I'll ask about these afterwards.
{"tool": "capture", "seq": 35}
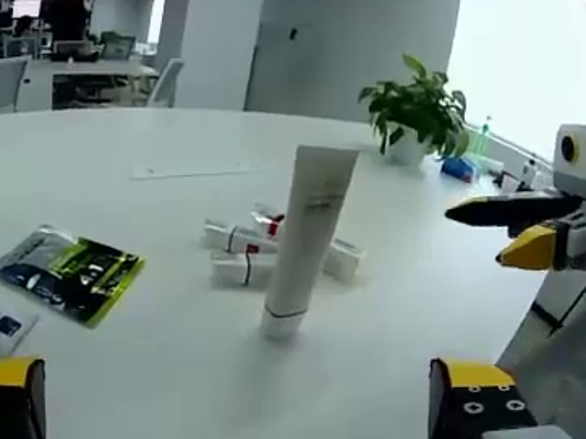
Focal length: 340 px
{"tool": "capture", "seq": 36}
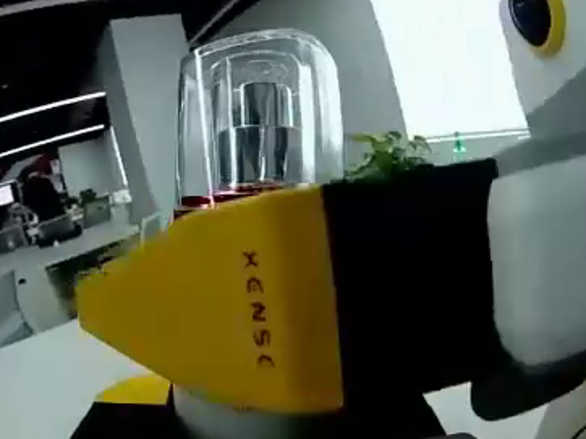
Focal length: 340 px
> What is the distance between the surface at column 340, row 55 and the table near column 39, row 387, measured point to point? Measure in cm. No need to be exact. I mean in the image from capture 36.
292
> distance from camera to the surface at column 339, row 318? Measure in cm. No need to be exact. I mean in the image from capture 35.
37
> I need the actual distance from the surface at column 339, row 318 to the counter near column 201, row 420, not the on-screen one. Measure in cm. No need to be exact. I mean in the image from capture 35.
20
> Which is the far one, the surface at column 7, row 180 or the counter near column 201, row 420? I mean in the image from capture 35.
surface at column 7, row 180
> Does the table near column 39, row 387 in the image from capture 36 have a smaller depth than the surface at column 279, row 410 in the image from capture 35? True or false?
false
